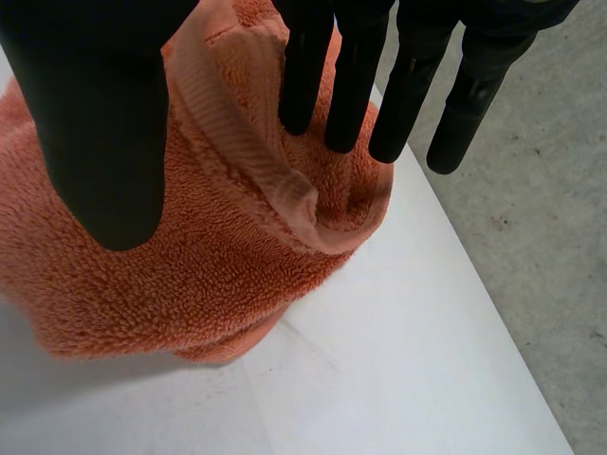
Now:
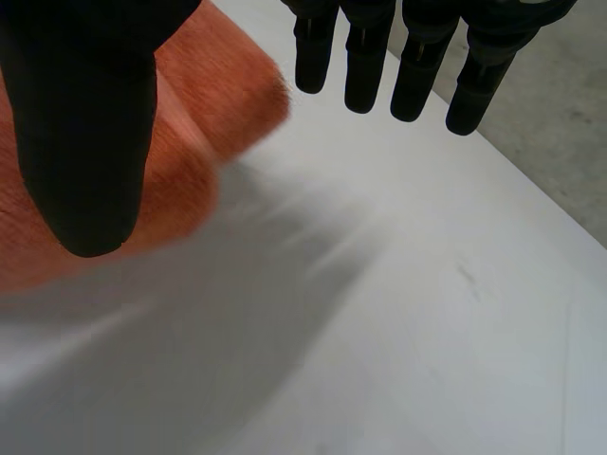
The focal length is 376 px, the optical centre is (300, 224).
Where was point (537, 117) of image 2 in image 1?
[557, 319]
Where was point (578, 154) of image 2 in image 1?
[587, 374]
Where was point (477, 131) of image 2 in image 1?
[494, 306]
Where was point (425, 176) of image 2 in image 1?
[446, 361]
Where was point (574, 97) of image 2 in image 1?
[599, 317]
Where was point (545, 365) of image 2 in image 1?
out of view
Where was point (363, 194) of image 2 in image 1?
[388, 379]
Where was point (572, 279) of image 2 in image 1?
out of view
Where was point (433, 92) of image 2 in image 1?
[465, 252]
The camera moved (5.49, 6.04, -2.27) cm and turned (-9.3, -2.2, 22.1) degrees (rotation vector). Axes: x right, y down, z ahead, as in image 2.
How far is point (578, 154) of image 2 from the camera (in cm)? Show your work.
Match in image 1: (587, 374)
Lens distortion: small
Without the rotation = (587, 374) rotated by (9.3, 2.2, -22.1) degrees = (627, 192)
Shift in x = 627 - 578 = 49 px
Pixels from centre = 627 - 300 = 327 px
Depth = (focal length × move right - pixels from centre × move ahead) / shift = (376 × 5.49 - 327 × (-2.27)) / 49 = (2064.24 - (-742.29)) / 49 = 2806.53 / 49 = 57.3 cm
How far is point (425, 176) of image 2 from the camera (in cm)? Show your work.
Match in image 1: (446, 361)
Lens distortion: small
Without the rotation = (446, 361) rotated by (9.3, 2.2, -22.1) degrees = (487, 233)
Shift in x = 487 - 425 = 62 px
Pixels from centre = 487 - 300 = 187 px
Depth = (focal length × move right - pixels from centre × move ahead) / shift = (376 × 5.49 - 187 × (-2.27)) / 62 = (2064.24 - (-424.49)) / 62 = 2488.73 / 62 = 40.1 cm
